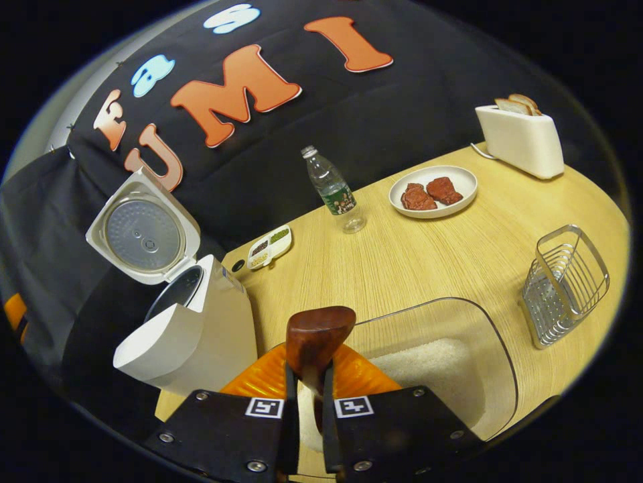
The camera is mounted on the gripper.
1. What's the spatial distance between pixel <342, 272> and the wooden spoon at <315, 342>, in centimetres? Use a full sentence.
Pixel <342, 272> and the wooden spoon at <315, 342> are 31.8 cm apart.
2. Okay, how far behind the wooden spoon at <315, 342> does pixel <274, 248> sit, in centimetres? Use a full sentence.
Behind the wooden spoon at <315, 342>, at a greater camera distance, sits pixel <274, 248>, by 51.3 cm.
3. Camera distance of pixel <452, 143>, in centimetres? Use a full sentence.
The image puts pixel <452, 143> at a depth of 52.8 cm.
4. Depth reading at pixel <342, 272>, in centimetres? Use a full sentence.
The range from the camera to pixel <342, 272> is 39.6 cm.
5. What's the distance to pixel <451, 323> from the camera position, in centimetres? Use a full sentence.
As far as I can tell, pixel <451, 323> is 20.4 cm from the camera.
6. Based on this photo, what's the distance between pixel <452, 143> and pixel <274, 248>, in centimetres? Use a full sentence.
Taking depth into account, pixel <452, 143> and pixel <274, 248> are 67.9 cm apart.
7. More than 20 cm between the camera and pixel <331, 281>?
yes
